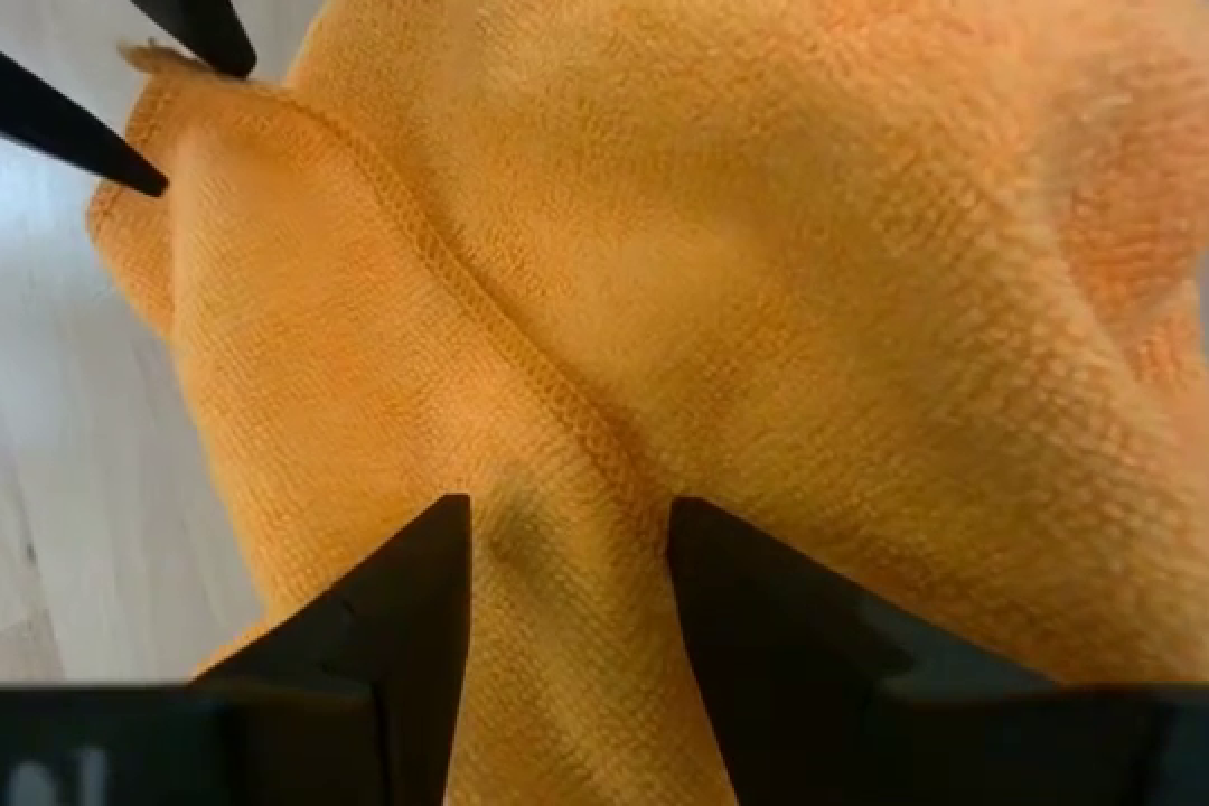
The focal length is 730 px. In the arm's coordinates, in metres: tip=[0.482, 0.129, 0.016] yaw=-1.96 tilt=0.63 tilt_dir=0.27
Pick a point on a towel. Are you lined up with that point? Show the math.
Towel: pixel (554, 504)
Where the gripper would land if it went straight down: (601, 527)
Error right in the image ≈ -0.007 m
Error up in the image ≈ 0.004 m
Image right, in the arm's axes = (cos(yaw), sin(yaw)) = (cos(-1.96), sin(-1.96)) = (-0.379, -0.925)
Image up, in the arm's axes = (-sin(yaw), cos(yaw)) = (0.925, -0.379)
Move = error right · image right + error up · image up = -0.007 · (-0.379, -0.925) + 0.004 · (0.925, -0.379) = (0.006, 0.005) m
Target = tip + move = (0.482, 0.129) + (0.006, 0.005) = (0.488, 0.134) m
Length of the move = √(0.006² + 0.005²) = 0.008 m
Lined up (within 0.02 m)? 0.008 < 0.02, so yes
